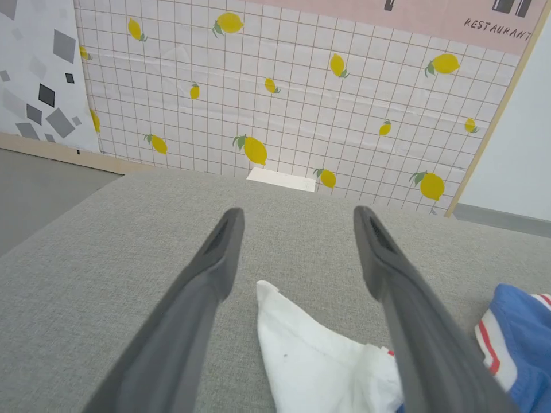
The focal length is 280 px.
Input: Could you work out the distance between the spot at pixel (173, 265) and the spot at pixel (428, 86) (centimetres)? Answer in JSON.
Output: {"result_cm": 75.6}
Input: Estimate the camera's range to the spot at pixel (102, 249). (in centimetres) Answer in JSON.
Output: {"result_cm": 28.7}
Input: what is distance of the spot at pixel (318, 278) to the camera
(in centimetres) Answer in JSON.
Output: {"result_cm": 26.5}
Input: For this image, determine the depth of the spot at pixel (212, 164). (in centimetres) Answer in JSON.
Output: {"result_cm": 94.5}
Input: Guess how far the spot at pixel (540, 25) is from the lens. (in centimetres) Answer in JSON.
Output: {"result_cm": 59.8}
